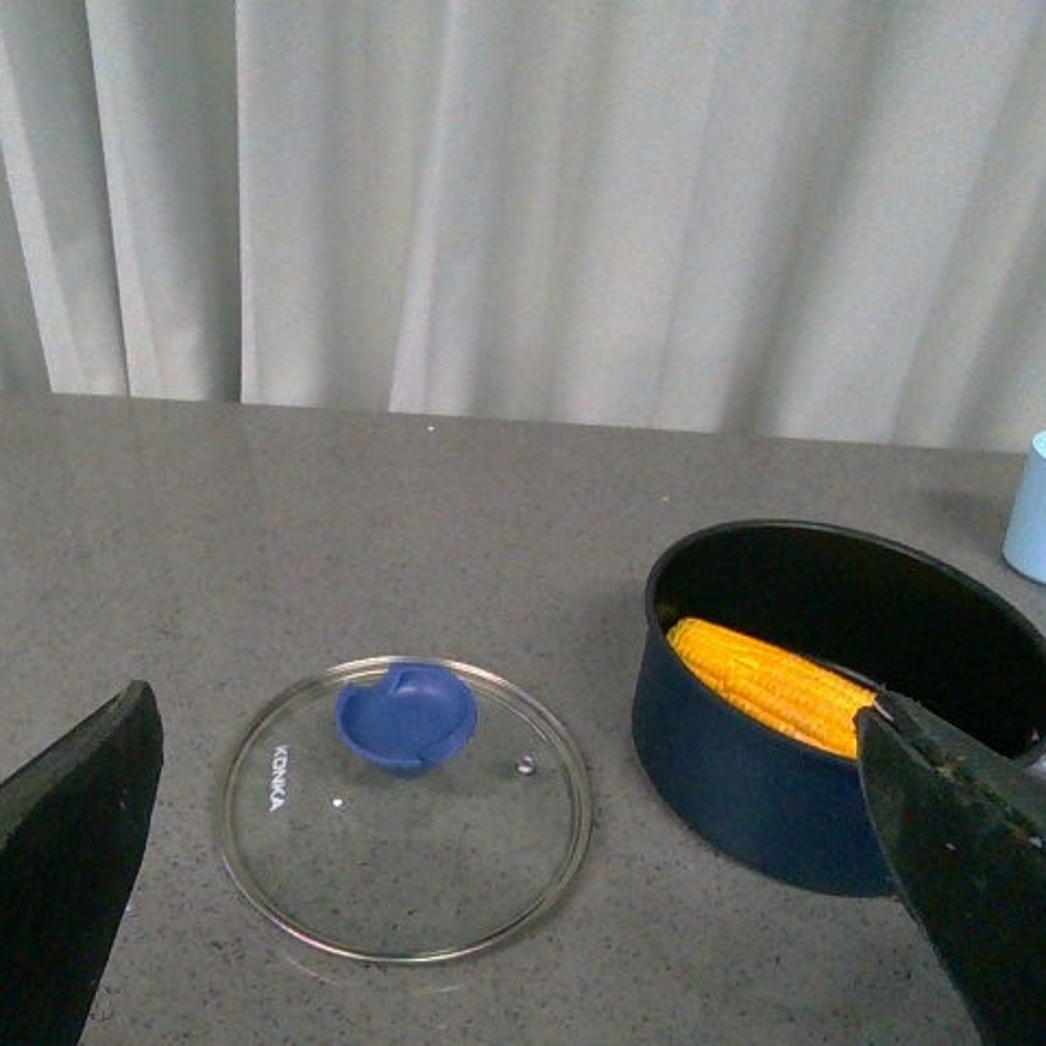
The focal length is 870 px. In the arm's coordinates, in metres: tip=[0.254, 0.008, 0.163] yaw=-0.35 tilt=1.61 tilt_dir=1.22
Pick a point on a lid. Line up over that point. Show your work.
Lid: pixel (404, 805)
Where the gripper would land: below the image
Offset right in the image ≈ -0.009 m
Offset up in the image ≈ 0.208 m
Image right, in the arm's axes = (cos(yaw), sin(yaw)) = (cos(-0.35), sin(-0.35)) = (0.939, -0.343)
Image up, in the arm's axes = (-sin(yaw), cos(yaw)) = (0.343, 0.939)
Move = offset right * image right + offset up * image up = -0.009 * (0.939, -0.343) + 0.208 * (0.343, 0.939) = (0.063, 0.198) m
New position = tip + move = (0.254, 0.008) + (0.063, 0.198) = (0.317, 0.206) m
Length of the move = sqrt(0.063^2 + 0.198^2) = 0.208 m
Lined up before the move (within 0.02 m)? 0.208 >= 0.02, so no
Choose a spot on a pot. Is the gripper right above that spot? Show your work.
Pot: pixel (739, 779)
Where the gripper would land: below the image
Offset right in the image ≈ 0.123 m
Offset up in the image ≈ 0.178 m
Image right, in the arm's axes = (cos(yaw), sin(yaw)) = (cos(-0.35), sin(-0.35)) = (0.939, -0.343)
Image up, in the arm's axes = (-sin(yaw), cos(yaw)) = (0.343, 0.939)
Move = offset right * image right + offset up * image up = 0.123 * (0.939, -0.343) + 0.178 * (0.343, 0.939) = (0.177, 0.125) m
New position = tip + move = (0.254, 0.008) + (0.177, 0.125) = (0.431, 0.133) m
Length of the move = sqrt(0.177^2 + 0.125^2) = 0.217 m
Lined up (within 0.02 m)? 0.217 >= 0.02, so no
